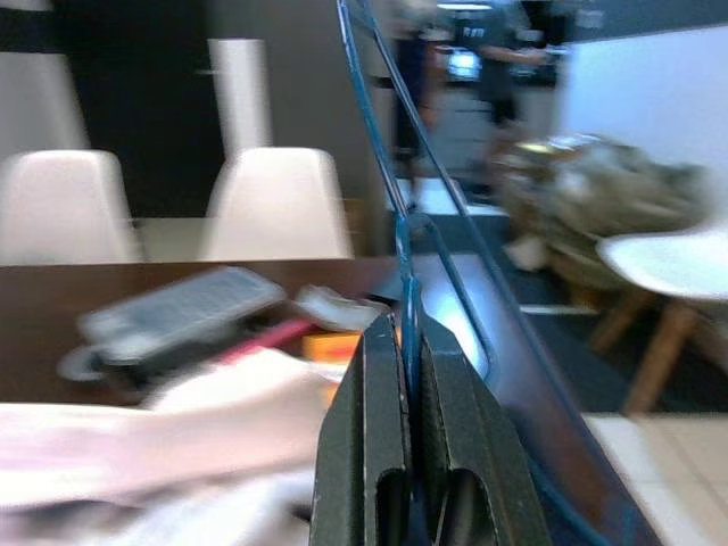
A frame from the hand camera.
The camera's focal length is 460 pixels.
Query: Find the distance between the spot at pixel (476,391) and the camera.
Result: About 0.080m
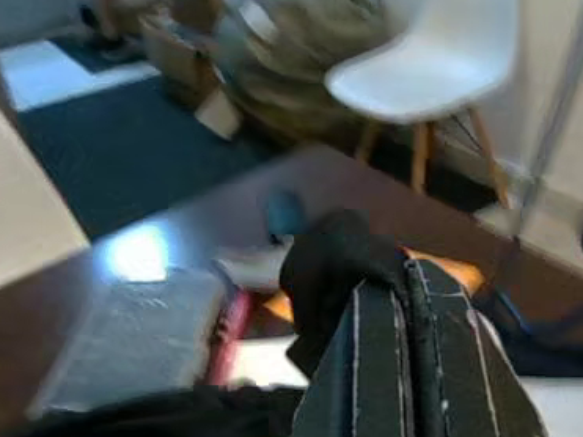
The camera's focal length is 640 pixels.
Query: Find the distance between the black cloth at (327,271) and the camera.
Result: About 0.111m
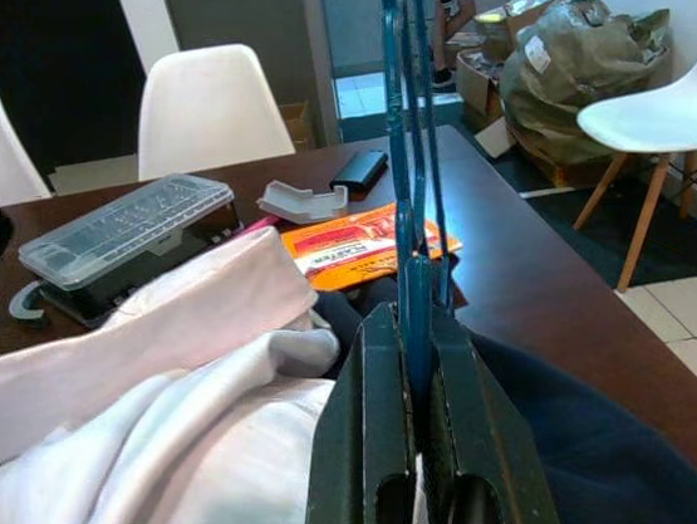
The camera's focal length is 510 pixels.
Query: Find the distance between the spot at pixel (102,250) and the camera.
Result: About 0.418m
